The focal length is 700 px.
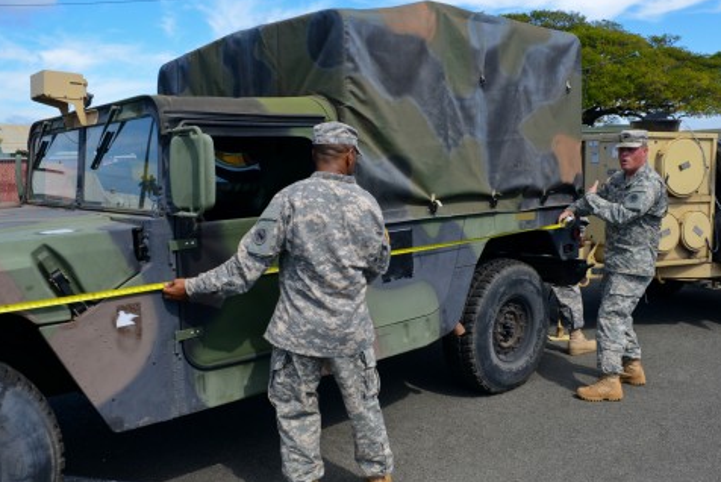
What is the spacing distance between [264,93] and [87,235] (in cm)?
160

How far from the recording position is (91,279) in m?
2.88

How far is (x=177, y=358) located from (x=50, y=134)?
183 cm

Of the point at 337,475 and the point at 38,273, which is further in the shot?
the point at 337,475

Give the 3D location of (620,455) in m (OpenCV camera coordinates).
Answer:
(1.44, 1.18, 3.83)

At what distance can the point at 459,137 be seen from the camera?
4.26 m

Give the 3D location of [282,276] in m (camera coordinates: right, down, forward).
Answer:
(-0.34, 0.16, 3.12)

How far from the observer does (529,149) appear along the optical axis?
4.73 m

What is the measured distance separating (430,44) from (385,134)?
2.23 ft

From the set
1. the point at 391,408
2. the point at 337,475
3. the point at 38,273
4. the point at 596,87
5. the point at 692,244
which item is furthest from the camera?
the point at 596,87

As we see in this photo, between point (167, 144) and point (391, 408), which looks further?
point (391, 408)

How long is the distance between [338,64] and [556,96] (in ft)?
6.46

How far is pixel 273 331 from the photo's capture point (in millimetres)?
3065

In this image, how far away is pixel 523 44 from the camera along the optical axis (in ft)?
15.4

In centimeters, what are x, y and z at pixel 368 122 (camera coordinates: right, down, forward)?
(5, -64, 377)

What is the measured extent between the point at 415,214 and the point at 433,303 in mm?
548

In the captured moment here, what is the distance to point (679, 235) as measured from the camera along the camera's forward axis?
5.95m

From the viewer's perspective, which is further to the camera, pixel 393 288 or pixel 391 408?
pixel 391 408

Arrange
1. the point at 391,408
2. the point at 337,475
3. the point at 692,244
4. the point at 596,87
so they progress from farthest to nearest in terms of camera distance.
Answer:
the point at 596,87, the point at 692,244, the point at 391,408, the point at 337,475

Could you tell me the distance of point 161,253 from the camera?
303 cm

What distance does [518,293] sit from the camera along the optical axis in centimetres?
478

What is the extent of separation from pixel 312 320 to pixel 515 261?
87.8 inches

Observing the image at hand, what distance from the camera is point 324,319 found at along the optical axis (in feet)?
9.90
